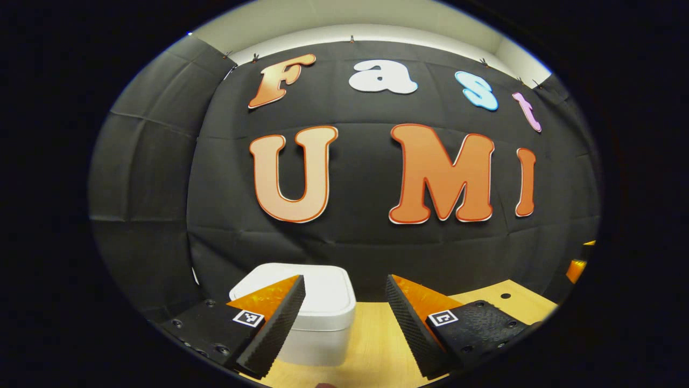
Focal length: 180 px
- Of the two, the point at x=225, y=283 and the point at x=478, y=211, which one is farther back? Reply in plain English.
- The point at x=225, y=283 is the more distant one.
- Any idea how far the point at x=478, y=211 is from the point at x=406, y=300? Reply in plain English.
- About 45.7 cm apart.
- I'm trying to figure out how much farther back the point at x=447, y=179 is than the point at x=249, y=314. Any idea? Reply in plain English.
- The point at x=447, y=179 is farther by 33.1 cm.
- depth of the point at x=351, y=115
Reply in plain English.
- Estimated at 44.4 cm.
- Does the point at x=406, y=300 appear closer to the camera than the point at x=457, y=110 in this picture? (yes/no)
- Yes
